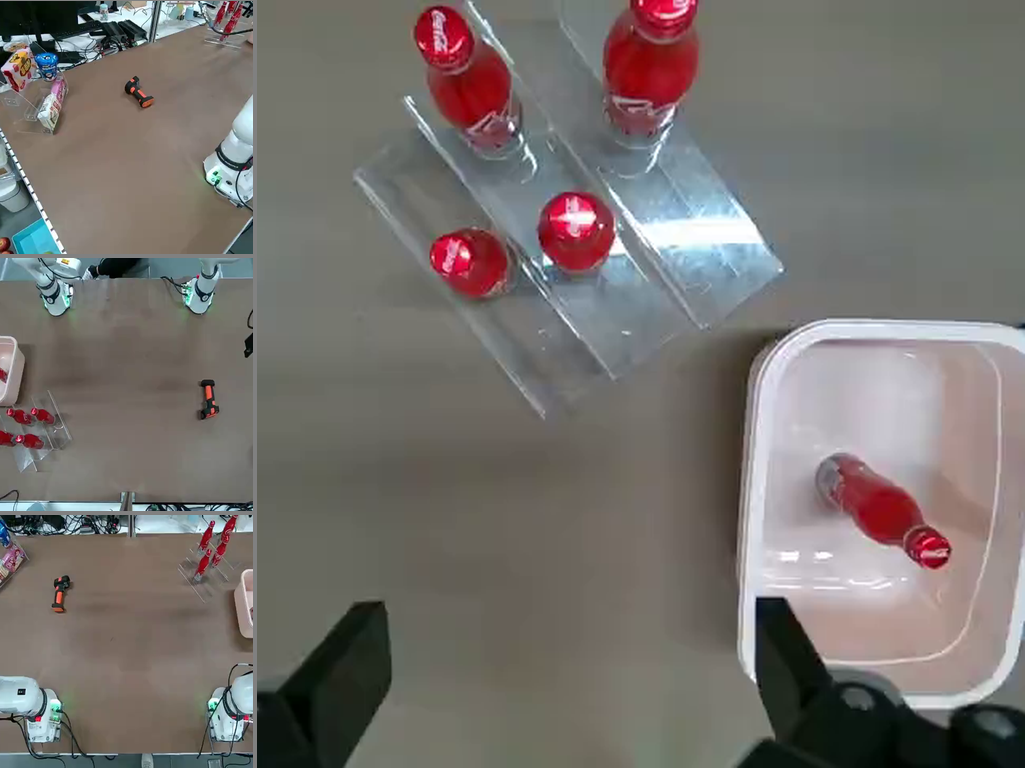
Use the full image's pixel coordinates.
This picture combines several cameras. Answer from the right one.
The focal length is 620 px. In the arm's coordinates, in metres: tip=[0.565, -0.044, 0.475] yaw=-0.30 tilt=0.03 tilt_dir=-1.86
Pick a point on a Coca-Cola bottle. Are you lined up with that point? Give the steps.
Coca-Cola bottle: pixel (879, 509)
Where the gripper would land: (604, 375)
Error right in the image ≈ 0.232 m
Error up in the image ≈ -0.101 m
Image right, in the arm's axes = (cos(yaw), sin(yaw)) = (cos(-0.30), sin(-0.30)) = (0.955, -0.296)
Image up, in the arm's axes = (-sin(yaw), cos(yaw)) = (0.296, 0.955)
Move = error right · image right + error up · image up = 0.232 · (0.955, -0.296) + (-0.101) · (0.296, 0.955) = (0.192, -0.165) m
New position = tip + move = (0.565, -0.044) + (0.192, -0.165) = (0.757, -0.209) m
Distance to move = √(0.192² + (-0.165)²) = 0.253 m
Lined up (within 0.02 m)? 0.253 ≥ 0.02, so no
